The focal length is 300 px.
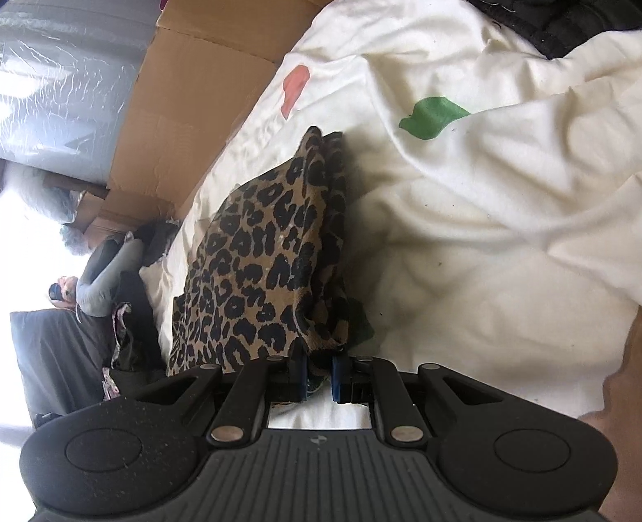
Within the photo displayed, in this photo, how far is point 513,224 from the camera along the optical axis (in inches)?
4.25

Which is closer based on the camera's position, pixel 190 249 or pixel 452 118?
pixel 452 118

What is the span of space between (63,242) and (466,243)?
1.004 meters

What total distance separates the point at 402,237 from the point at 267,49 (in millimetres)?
383

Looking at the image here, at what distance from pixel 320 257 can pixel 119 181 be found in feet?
2.424

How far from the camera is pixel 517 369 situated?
0.101 m

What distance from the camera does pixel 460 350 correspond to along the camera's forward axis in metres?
0.125

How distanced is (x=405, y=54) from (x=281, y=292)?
198 mm

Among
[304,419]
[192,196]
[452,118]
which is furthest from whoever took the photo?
[192,196]

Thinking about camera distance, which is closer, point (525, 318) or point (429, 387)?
point (429, 387)

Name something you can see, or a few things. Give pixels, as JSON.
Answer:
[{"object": "leopard fabric", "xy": [258, 274]}]

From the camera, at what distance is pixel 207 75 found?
403mm

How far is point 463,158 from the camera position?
0.127 metres

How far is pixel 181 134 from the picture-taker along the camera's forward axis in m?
0.532

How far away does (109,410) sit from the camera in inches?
2.14

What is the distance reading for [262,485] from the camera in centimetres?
4.3

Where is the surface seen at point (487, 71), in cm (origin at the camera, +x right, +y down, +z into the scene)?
(9.4, -10.8, 12.9)

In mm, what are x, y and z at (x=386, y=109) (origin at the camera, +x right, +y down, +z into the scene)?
(41, -96, 174)
